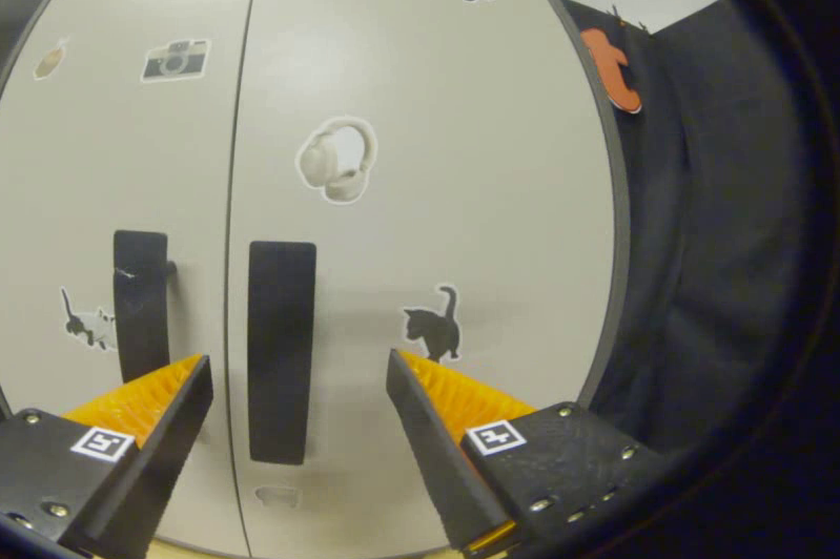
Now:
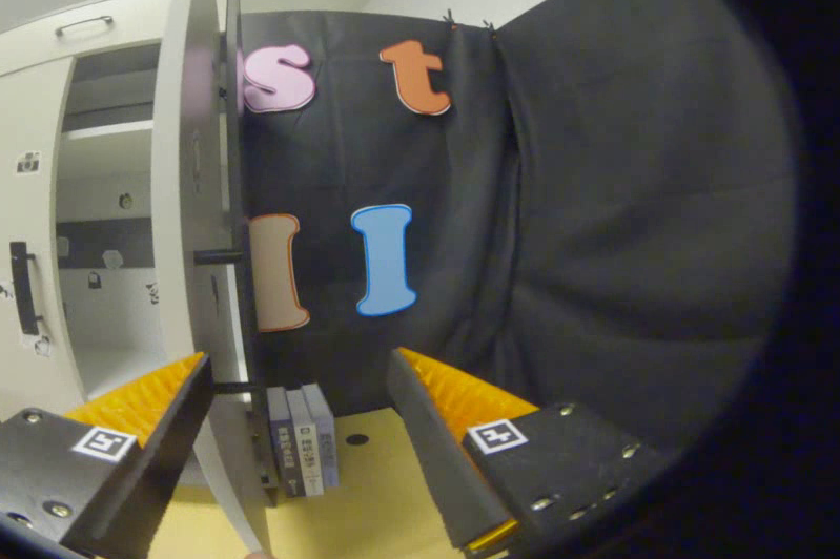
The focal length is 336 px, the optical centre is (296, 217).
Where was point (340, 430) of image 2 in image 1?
hidden
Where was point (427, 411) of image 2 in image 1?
on the gripper
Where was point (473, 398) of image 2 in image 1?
on the gripper
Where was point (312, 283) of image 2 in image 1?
hidden
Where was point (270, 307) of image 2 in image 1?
hidden
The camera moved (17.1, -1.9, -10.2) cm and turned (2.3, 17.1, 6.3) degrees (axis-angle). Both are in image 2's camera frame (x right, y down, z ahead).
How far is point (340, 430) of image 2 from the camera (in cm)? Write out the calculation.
In image 1: hidden, so can't triangulate
Depth: about 56.2 cm
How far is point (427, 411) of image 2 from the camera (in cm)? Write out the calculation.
In image 1: it moves with the camera, so can't triangulate
Depth: about 9.1 cm
